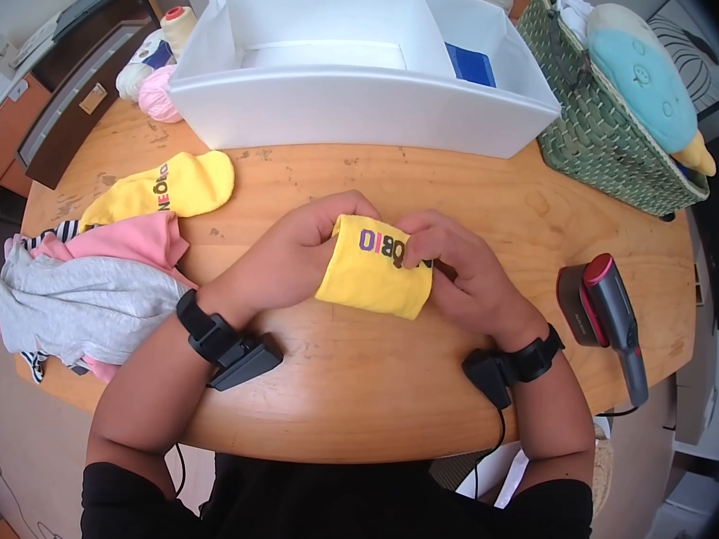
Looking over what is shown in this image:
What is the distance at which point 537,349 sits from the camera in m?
0.233

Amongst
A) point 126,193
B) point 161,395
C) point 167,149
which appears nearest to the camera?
point 161,395

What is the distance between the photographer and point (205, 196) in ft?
0.889

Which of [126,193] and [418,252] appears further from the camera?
[126,193]

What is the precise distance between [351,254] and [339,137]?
161 mm

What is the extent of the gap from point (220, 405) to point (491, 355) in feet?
0.918

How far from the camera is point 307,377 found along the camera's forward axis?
27.2 centimetres

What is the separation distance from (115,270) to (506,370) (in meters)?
0.381

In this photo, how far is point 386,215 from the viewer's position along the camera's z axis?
0.305 m

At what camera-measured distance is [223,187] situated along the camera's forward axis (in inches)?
10.80

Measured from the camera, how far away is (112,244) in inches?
8.19

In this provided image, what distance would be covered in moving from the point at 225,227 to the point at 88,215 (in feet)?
0.574

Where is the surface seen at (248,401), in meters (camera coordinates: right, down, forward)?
(-0.111, 0.135, 0.262)

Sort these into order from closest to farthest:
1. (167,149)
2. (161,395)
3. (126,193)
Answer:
(161,395), (126,193), (167,149)

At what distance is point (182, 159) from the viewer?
0.882ft

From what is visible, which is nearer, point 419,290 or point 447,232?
point 447,232

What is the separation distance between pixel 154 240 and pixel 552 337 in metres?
0.398

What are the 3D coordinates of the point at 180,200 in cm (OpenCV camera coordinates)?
(-19.2, -7.7, 26.9)

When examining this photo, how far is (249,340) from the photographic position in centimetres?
24.3

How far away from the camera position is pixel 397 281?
0.744ft

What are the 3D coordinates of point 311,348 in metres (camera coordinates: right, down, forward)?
(-0.046, 0.078, 0.276)

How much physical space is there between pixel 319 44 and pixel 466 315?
1.286 feet

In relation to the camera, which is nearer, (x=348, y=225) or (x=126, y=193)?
(x=348, y=225)
